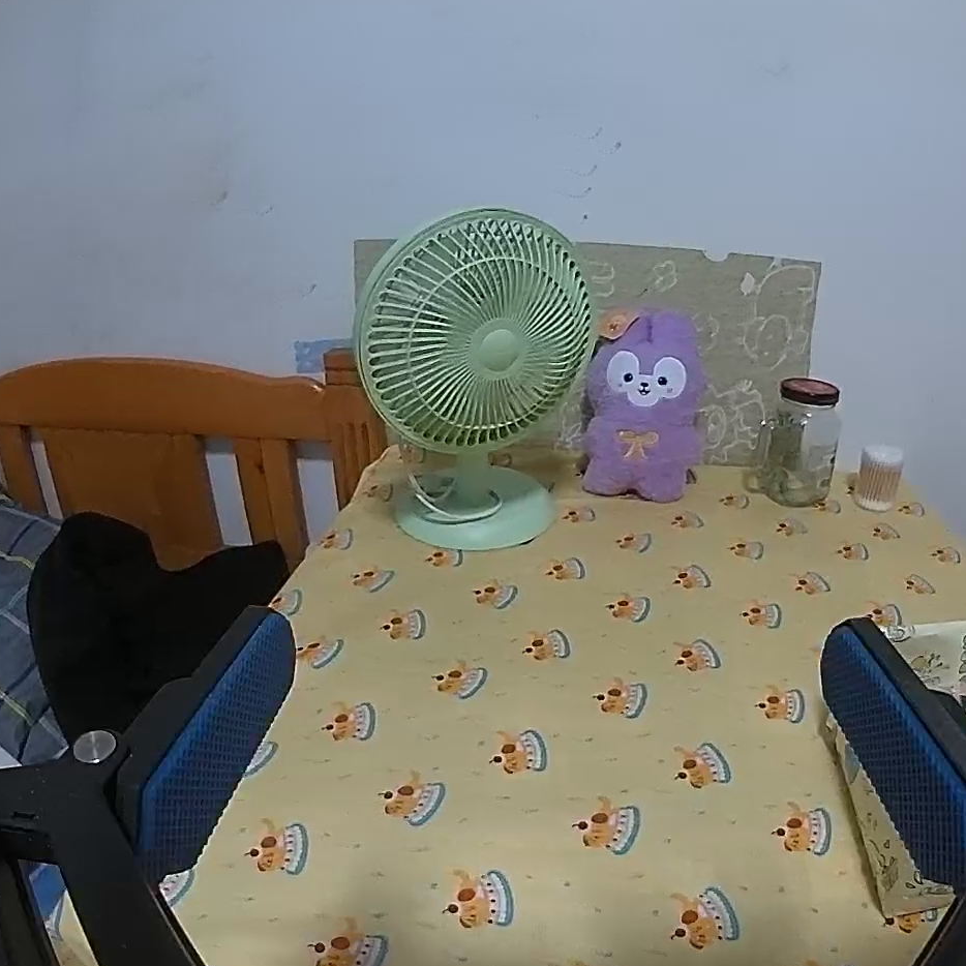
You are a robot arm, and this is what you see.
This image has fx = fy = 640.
<question>Does a tool sliding straight from the green desk fan to the purple plush rabbit move toward the image's right edge?
A. no
B. yes</question>
<answer>B</answer>
<question>Which way would a fan aimed from the green desk fan at the purple plush rabbit push the air, right or left as seen by the camera?
A. left
B. right</question>
<answer>B</answer>
